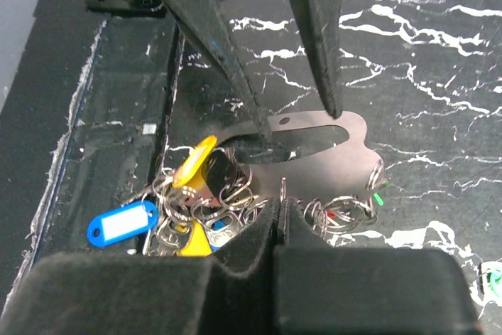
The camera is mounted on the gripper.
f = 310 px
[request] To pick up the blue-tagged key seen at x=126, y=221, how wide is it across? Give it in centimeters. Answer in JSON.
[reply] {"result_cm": 2.2}
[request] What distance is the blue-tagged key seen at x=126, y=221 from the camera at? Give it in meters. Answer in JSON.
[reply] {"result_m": 0.208}
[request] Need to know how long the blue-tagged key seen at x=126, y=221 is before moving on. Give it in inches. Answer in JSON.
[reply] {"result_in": 1.9}
